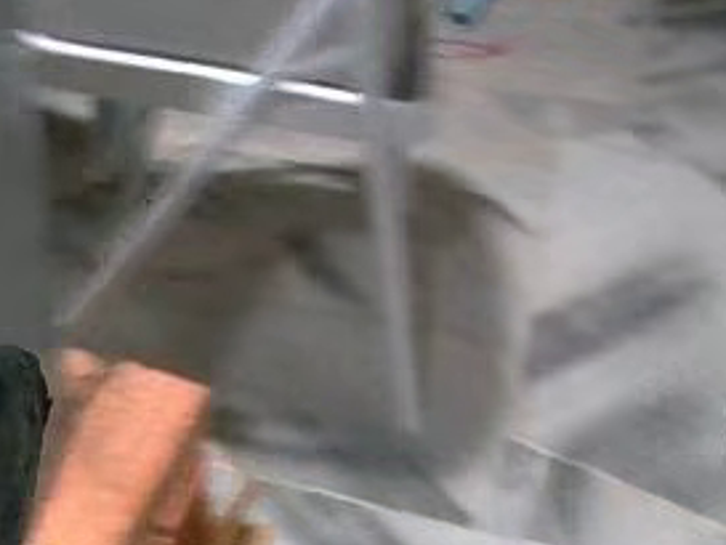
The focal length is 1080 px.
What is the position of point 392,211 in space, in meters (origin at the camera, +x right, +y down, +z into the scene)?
(0.025, -0.051, 0.924)

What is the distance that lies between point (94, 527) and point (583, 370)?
63.8 centimetres

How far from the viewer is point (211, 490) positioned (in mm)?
1009

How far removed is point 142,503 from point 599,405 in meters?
0.575

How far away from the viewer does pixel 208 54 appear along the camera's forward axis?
875mm

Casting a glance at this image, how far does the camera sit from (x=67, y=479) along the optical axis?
779mm

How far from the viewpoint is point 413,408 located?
1075mm

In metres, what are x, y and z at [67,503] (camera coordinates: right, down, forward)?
(-0.214, 0.169, 0.763)

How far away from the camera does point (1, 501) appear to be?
88 millimetres

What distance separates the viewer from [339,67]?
856 mm

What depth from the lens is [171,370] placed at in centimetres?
112.7

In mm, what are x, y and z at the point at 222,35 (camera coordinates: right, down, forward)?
(-117, -196, 898)

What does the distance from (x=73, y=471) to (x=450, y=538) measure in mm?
388

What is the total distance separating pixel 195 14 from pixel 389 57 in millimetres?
170

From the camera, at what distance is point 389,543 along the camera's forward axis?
997 millimetres

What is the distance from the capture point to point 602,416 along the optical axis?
3.801 ft
